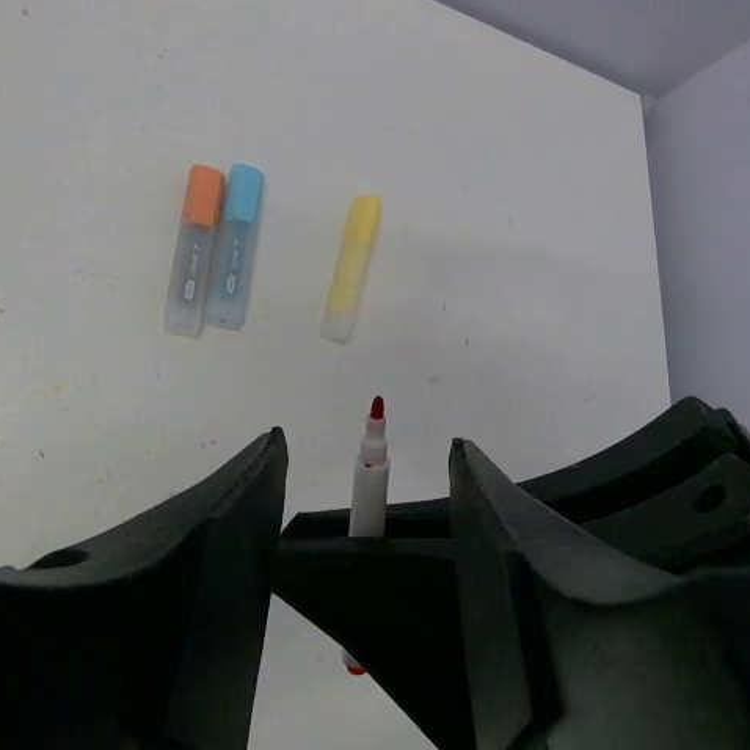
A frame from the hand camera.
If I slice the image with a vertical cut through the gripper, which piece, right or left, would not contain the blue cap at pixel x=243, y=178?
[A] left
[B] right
B

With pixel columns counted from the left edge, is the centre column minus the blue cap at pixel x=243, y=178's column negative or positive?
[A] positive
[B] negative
A

